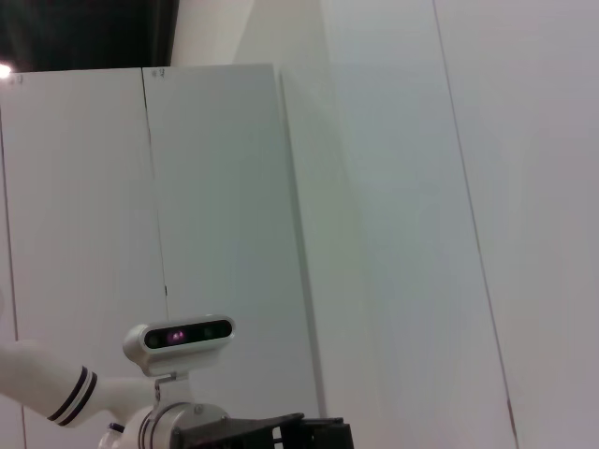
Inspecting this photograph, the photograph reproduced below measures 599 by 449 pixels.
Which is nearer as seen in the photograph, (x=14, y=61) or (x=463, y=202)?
(x=463, y=202)

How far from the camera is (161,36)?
109.11 inches

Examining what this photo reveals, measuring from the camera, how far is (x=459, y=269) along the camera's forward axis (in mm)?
804

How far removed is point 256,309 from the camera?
140.8 centimetres

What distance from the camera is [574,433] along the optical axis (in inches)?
24.98

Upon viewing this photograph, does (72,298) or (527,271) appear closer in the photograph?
(527,271)

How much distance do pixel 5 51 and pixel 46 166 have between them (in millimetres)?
2115

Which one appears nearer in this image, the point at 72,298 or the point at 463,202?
the point at 463,202

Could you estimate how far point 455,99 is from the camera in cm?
77.3

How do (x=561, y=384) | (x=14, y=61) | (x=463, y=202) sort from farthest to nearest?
1. (x=14, y=61)
2. (x=463, y=202)
3. (x=561, y=384)

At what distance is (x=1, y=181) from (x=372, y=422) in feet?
3.290

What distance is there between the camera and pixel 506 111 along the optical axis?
26.92 inches

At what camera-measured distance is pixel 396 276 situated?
3.192 feet

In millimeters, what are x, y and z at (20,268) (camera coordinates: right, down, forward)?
(-657, 97, 1317)

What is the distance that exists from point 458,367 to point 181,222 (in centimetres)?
81.8

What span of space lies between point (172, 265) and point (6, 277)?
368 mm

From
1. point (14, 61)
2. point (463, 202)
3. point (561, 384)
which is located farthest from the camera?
point (14, 61)

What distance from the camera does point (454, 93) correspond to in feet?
2.531

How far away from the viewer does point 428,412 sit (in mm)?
919

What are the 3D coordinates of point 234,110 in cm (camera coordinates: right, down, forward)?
(-18.6, -30.4, 148.3)

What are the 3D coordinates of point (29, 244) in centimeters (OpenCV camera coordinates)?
(-64.2, 4.1, 133.1)

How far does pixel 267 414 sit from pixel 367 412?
0.318m

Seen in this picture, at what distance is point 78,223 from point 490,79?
102.9 centimetres
